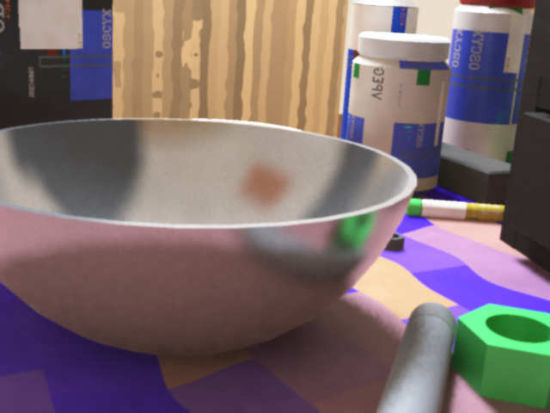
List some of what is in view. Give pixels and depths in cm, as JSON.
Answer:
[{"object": "nut", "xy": [503, 357], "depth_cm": 25.7}]

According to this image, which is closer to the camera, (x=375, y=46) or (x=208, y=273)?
(x=208, y=273)

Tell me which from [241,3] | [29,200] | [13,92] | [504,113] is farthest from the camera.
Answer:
[241,3]

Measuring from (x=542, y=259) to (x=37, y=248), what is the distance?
0.918 ft

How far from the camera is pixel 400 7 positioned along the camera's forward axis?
0.569 meters

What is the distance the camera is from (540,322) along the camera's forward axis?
28.0 centimetres

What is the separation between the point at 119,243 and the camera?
0.214 m

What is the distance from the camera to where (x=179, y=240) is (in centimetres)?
21.3

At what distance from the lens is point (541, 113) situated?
39.7 centimetres

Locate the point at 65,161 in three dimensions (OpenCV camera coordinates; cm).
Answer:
(-10.1, -2.2, 35.6)

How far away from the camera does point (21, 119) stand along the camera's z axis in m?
0.382

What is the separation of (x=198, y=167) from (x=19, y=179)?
0.091m

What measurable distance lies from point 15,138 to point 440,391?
21.5 centimetres

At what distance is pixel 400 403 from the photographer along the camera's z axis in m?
0.220

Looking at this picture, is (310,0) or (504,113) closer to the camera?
(504,113)

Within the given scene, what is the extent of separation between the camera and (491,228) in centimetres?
46.6

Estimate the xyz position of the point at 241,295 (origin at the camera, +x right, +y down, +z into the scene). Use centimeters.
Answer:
(-1.0, 2.8, 23.1)

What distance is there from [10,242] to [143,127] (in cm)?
16.1
